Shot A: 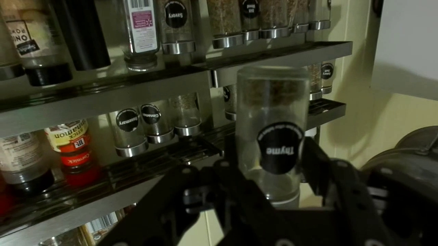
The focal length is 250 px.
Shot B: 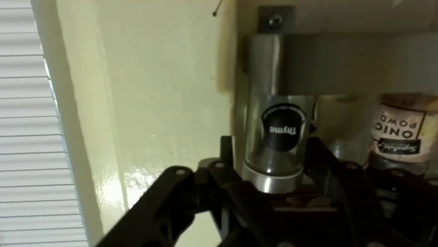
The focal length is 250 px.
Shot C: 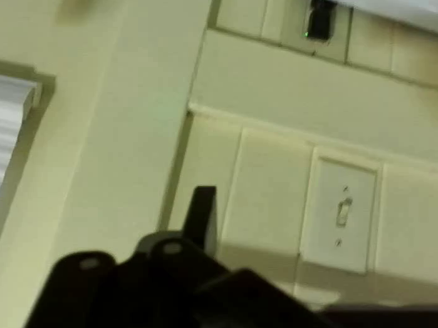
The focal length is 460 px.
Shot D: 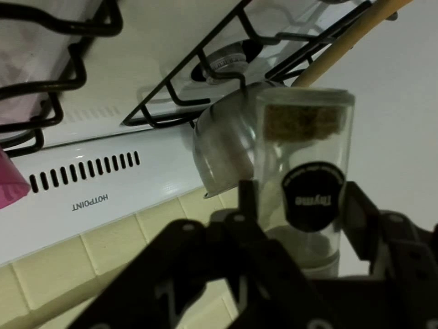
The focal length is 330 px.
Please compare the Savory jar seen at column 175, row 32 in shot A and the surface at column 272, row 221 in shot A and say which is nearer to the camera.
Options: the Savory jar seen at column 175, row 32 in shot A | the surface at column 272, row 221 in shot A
the surface at column 272, row 221 in shot A

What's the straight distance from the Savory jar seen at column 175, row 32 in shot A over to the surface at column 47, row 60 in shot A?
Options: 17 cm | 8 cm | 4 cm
17 cm

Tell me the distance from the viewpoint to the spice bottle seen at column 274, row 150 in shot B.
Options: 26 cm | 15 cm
15 cm

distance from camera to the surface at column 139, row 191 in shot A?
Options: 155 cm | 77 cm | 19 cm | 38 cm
38 cm

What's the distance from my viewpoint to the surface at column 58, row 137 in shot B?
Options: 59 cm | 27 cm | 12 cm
27 cm

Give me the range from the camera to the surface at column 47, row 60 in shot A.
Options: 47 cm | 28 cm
28 cm

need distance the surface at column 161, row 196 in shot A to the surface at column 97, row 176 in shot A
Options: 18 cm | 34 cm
34 cm

